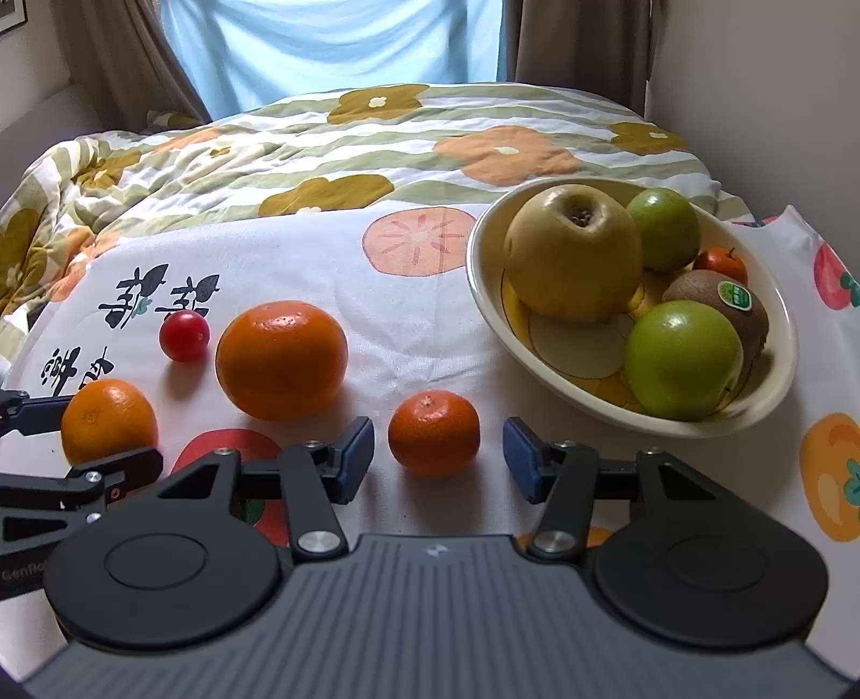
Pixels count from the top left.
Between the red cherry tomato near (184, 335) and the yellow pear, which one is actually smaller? the red cherry tomato
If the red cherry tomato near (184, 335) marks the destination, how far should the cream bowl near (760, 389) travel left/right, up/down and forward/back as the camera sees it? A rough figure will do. left by 12 in, then up by 1 in, then forward by 2 in
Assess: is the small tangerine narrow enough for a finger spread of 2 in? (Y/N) Y
